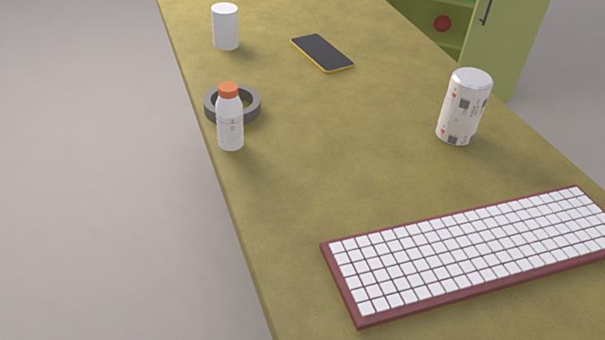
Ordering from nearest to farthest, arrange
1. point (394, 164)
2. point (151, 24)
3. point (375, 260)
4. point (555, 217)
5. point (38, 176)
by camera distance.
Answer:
point (375, 260) < point (555, 217) < point (394, 164) < point (38, 176) < point (151, 24)

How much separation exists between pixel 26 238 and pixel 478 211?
134.3 cm

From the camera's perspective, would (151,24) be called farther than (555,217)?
Yes

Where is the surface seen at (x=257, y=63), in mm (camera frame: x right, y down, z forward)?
(-94, -223, 1015)

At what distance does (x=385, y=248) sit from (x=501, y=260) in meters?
0.153

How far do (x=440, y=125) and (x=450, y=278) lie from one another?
317 millimetres

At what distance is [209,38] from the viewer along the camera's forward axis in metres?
1.083

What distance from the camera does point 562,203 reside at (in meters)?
0.725

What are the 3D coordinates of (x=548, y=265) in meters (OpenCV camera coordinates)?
(0.325, 0.127, 0.638)

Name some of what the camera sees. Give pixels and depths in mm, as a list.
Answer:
- keyboard (469, 253): 642 mm
- bottle (229, 117): 753 mm
- can (463, 106): 785 mm
- phone (322, 53): 1044 mm

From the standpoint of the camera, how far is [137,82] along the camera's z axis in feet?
7.040

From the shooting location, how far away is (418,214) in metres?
0.714

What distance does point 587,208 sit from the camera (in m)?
0.722

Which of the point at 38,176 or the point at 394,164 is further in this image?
the point at 38,176

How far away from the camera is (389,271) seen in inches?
24.14

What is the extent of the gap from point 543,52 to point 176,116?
194.1cm

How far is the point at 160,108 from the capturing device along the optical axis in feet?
6.605

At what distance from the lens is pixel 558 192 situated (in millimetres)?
745
